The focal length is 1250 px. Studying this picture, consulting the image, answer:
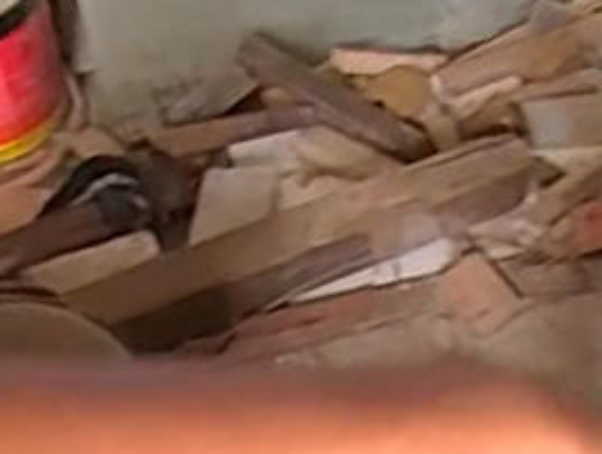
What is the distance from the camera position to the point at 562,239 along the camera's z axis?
0.99 m

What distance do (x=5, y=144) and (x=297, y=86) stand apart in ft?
0.85

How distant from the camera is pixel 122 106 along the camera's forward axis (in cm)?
113.7

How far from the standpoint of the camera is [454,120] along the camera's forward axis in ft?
3.54

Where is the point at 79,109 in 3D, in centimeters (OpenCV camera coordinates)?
(-19.9, -10.6, 112.3)

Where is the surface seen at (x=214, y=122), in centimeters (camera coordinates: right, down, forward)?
(-7.5, -9.0, 107.8)

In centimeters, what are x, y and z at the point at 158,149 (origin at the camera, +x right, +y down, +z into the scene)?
(-12.2, -6.6, 106.9)

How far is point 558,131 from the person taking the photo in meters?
1.10

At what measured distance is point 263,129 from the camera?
1.08 m

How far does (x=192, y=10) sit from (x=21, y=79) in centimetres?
17.1

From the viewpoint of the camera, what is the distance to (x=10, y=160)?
3.586ft

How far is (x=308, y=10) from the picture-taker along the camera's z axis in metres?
1.14

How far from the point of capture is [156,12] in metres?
1.11

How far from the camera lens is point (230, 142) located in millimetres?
1075

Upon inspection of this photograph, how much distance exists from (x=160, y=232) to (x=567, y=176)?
33.4 cm

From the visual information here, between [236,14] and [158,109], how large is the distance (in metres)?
0.12
